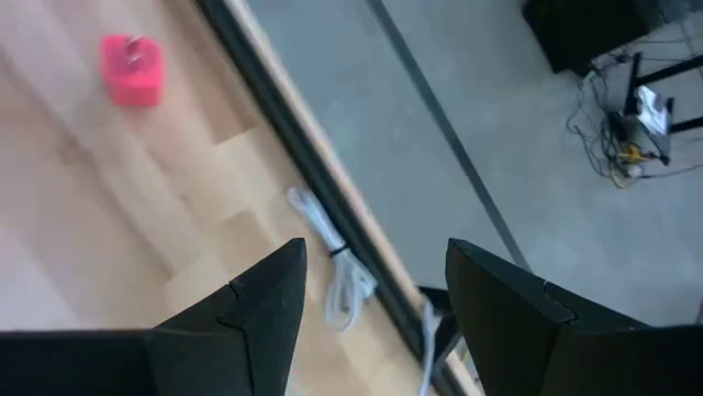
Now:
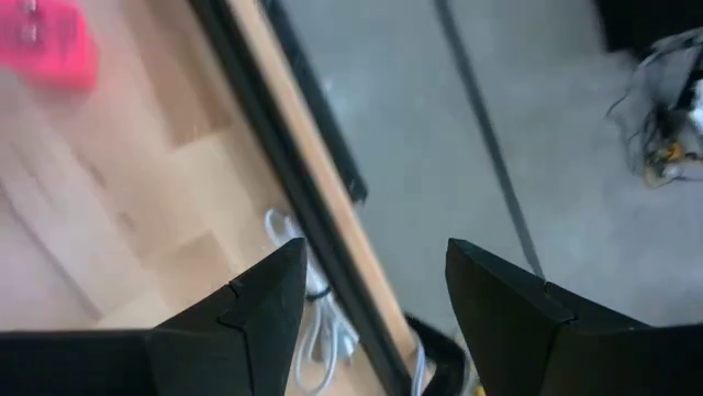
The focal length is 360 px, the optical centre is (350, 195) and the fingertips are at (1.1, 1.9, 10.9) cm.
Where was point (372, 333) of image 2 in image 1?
[386, 285]
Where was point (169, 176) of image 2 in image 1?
[215, 165]
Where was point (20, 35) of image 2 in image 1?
[122, 61]
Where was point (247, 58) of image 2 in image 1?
[265, 76]
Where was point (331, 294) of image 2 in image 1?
[347, 250]
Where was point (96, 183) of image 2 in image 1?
[163, 171]
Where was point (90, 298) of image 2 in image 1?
[164, 258]
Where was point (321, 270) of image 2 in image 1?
[337, 232]
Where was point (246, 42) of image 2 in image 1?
[263, 65]
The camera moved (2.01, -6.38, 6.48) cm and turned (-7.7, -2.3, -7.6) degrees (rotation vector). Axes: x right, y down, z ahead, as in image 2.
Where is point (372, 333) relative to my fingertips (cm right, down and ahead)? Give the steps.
Match in image 1: (386, 285)
Lens distortion: small
With the camera's turn undone = (386, 285) rotated by (7.7, 2.3, 7.6) degrees = (391, 240)
Parallax in y = 240 - 333 = -93 px
Pixels from centre = 240 - 195 = 45 px
Depth = (focal length × move down - pixels from centre × move ahead) / parallax = (360 × (-6.38) - 45 × 6.48) / (-93) = (-2296.8 - 291.6) / (-93) = -2588.4 / (-93) = 27.8 cm
Right of the camera ≈ 1.8 cm
Down from the camera ≈ 10.8 cm
From the fingertips = (right, down, depth) - fingertips = (1.8, 10.8, 27.8) - (1.1, 1.9, 10.9) = (0.7, 8.9, 16.9) cm
Between the fingers? no
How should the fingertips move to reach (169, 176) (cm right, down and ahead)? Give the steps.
Match in image 1: (215, 165)
Lens distortion: small
With the camera's turn undone = (215, 165) rotated by (7.7, 2.3, 7.6) degrees = (237, 99)
Parallax in y = 99 - 176 = -77 px
Pixels from centre = 99 - 195 = -96 px
Depth = (focal length × move down - pixels from centre × move ahead) / parallax = (360 × (-6.38) - (-96) × 6.48) / (-77) = (-2296.8 - (-622.08)) / (-77) = -1674.72 / (-77) = 21.7 cm
Right of the camera = (x - centre x) × depth / focal length = (169 - 350) × 21.7 / 360 = -10.9 cm
Down from the camera = (y - centre y) × depth / focal length = (176 - 195) × 21.7 / 360 = -1.1 cm
From the fingertips = (right, down, depth) - fingertips = (-10.9, -1.1, 21.7) - (1.1, 1.9, 10.9) = (-12.0, -3.0, 10.8) cm
Between the fingers? no
